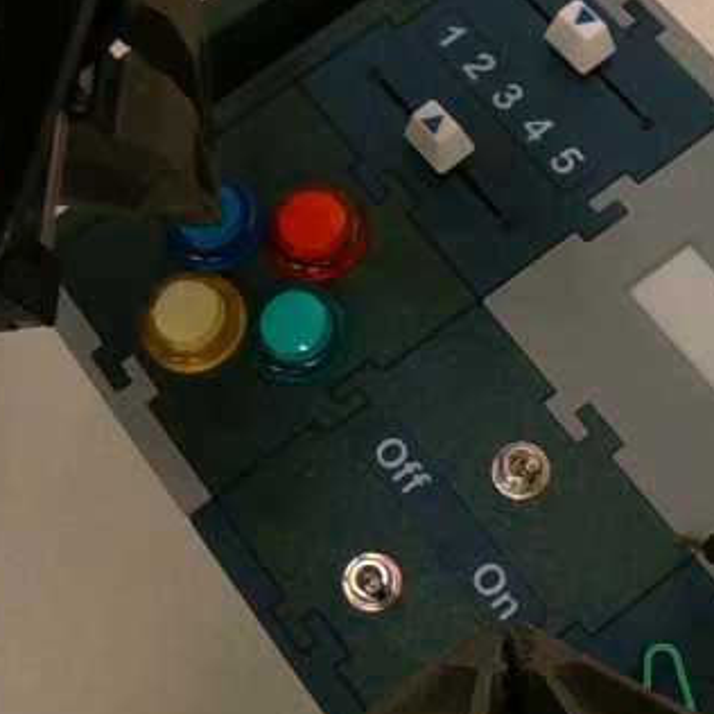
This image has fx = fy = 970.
(1) The red domed button — how wide is it in reality? (Unit: centimetres) Return JSON.
Solution: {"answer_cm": 2.8}
